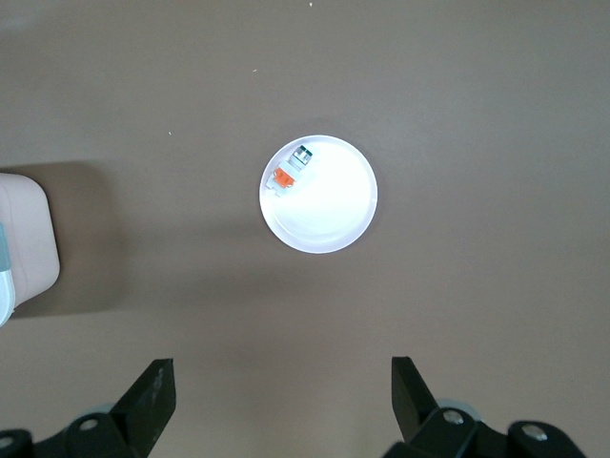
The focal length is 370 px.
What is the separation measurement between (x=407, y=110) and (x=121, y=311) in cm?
58.2

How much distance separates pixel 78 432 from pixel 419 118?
576mm

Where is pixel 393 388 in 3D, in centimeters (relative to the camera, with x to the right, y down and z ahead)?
(3.6, 6.6, 15.3)

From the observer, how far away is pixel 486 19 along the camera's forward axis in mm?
548

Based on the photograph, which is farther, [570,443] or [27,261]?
[27,261]

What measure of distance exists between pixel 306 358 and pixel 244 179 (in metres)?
0.32

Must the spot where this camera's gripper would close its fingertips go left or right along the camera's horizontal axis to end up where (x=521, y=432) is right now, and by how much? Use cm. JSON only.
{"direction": "right", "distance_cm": 6.7}

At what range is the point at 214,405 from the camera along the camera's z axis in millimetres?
655

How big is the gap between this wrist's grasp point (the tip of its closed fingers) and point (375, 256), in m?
0.46

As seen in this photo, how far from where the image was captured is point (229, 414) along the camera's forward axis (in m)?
0.66

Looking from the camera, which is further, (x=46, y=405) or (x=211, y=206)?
(x=46, y=405)

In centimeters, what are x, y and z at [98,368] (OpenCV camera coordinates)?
(-37.3, 24.7, 65.3)

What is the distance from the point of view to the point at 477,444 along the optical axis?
97mm

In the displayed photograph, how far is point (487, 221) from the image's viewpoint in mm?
591

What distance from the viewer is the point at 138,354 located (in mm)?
645

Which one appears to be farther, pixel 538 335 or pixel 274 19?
pixel 538 335

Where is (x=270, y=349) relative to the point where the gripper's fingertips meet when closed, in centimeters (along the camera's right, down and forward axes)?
(-5.4, 14.6, 47.2)

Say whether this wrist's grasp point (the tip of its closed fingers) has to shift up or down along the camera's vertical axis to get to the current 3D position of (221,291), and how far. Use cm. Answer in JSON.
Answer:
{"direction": "down", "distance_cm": 4.4}

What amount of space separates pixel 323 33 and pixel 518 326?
56.9 centimetres

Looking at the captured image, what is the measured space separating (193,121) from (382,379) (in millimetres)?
534

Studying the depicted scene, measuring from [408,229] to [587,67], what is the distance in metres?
0.36

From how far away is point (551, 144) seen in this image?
570 millimetres

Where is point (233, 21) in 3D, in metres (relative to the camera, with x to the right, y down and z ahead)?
(-0.113, -0.320, 0.560)

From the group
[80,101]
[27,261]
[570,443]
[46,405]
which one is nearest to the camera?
[570,443]

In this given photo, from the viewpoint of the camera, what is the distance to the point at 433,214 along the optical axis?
1.944 ft

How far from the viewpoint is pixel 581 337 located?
0.61m

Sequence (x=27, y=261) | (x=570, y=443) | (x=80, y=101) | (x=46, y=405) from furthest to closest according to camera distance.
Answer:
(x=46, y=405)
(x=80, y=101)
(x=27, y=261)
(x=570, y=443)
